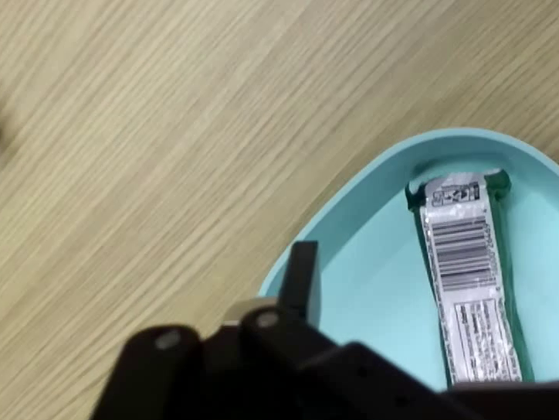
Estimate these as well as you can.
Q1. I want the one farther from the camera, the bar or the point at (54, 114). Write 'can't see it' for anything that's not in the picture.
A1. The point at (54, 114).

